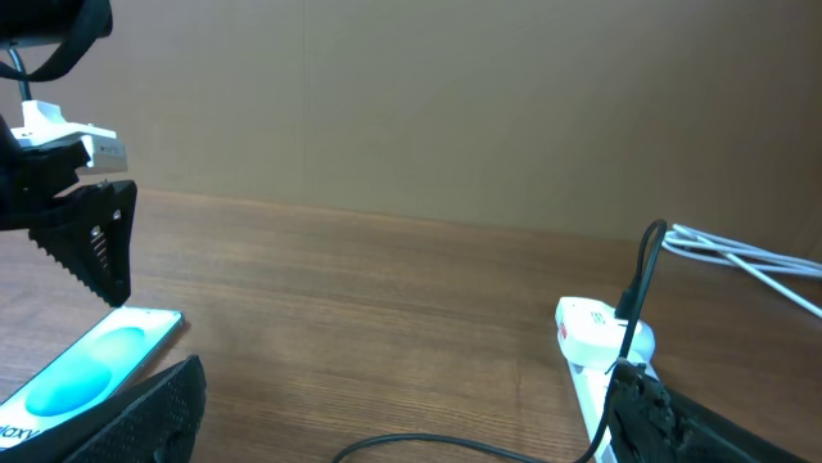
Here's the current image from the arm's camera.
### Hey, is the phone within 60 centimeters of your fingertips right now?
Yes.

